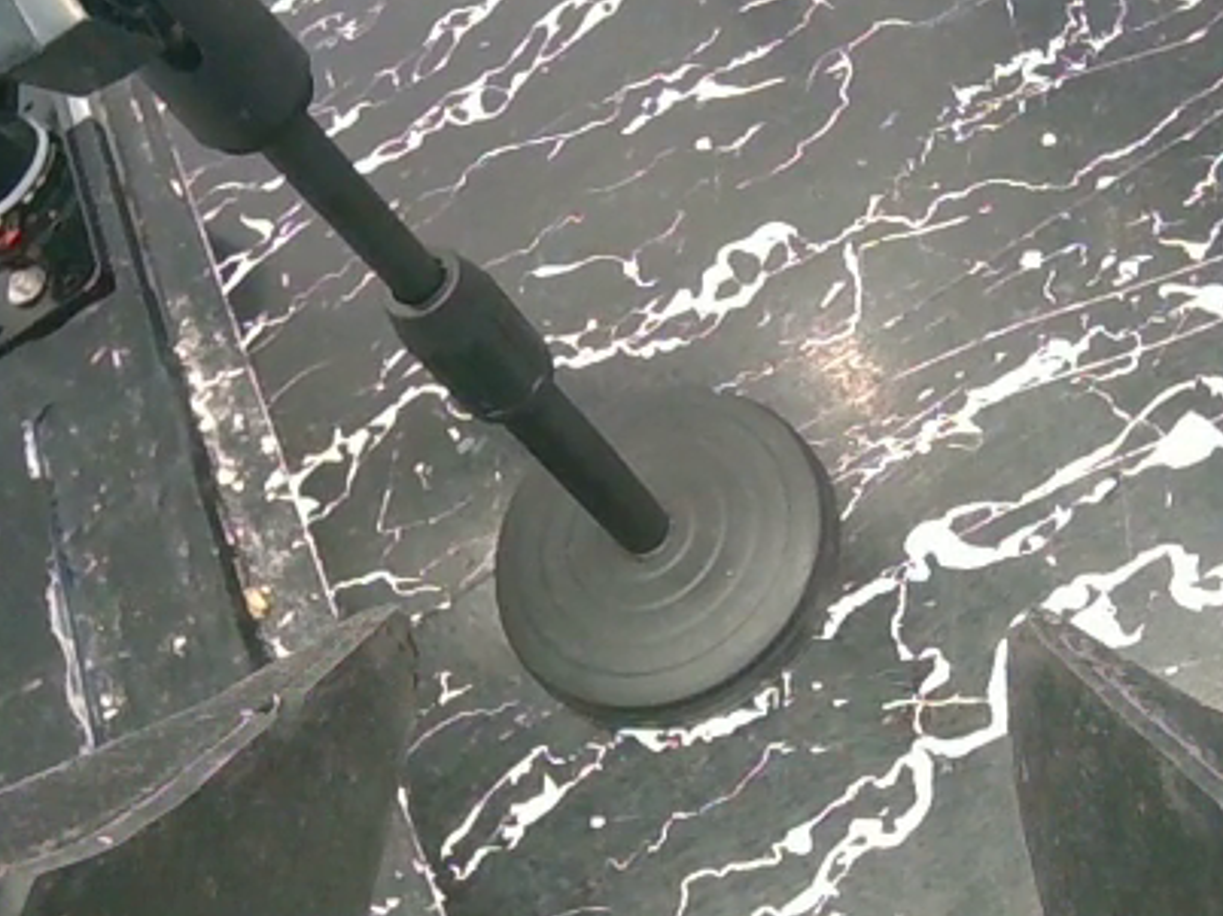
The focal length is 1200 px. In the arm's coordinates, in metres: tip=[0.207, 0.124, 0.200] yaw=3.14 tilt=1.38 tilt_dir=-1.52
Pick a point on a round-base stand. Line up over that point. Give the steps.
Round-base stand: at (670, 634)
Going straight down, the gripper lands at: (927, 897)
Offset right in the picture ≈ -0.066 m
Offset up in the picture ≈ 0.075 m
Picture right, in the arm's axes = (cos(yaw), sin(yaw)) = (cos(3.14), sin(3.14)) = (-1.000, 0.002)
Picture up, in the arm's axes = (-sin(yaw), cos(yaw)) = (-0.002, -1.000)
Move = offset right * picture right + offset up * picture up = -0.066 * (-1.000, 0.002) + 0.075 * (-0.002, -1.000) = (0.066, -0.075) m
Goal = tip + move = (0.207, 0.124) + (0.066, -0.075) = (0.273, 0.049) m
Length of the move = sqrt(0.066^2 + (-0.075)^2) = 0.100 m
Already lined up (within 0.02 m)? 0.100 >= 0.02, so no
